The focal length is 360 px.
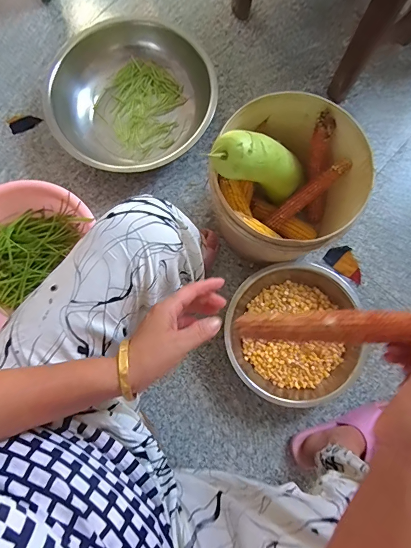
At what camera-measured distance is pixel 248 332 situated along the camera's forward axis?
0.439 meters

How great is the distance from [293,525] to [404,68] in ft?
3.349

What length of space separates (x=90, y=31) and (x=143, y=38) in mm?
130

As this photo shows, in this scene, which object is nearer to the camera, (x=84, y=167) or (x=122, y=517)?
(x=122, y=517)

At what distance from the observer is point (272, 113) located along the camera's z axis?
2.128ft

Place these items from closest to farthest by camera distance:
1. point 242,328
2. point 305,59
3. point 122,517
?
point 122,517, point 242,328, point 305,59

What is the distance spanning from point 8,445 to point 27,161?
75.3cm

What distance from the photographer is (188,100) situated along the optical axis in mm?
895

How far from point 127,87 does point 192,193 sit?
13.12 inches

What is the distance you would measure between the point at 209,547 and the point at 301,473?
16.91 inches

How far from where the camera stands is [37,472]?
31.5 centimetres

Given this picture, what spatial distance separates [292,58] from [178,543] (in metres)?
1.014

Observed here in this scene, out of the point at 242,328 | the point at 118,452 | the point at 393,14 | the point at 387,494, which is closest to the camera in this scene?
the point at 387,494

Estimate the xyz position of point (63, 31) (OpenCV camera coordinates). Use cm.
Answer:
(-37.2, -63.6, 95.0)

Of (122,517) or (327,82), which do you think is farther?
(327,82)

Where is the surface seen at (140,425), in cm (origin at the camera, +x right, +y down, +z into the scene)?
(-8.0, 18.6, 44.5)

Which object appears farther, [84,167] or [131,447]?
[84,167]

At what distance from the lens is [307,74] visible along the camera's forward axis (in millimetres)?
906

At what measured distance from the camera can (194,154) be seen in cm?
87.1

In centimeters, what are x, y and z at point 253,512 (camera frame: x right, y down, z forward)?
(5.4, 27.2, 41.3)

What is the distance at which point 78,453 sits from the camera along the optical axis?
350 millimetres

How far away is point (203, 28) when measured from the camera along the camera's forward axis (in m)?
0.939

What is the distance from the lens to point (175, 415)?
770 mm
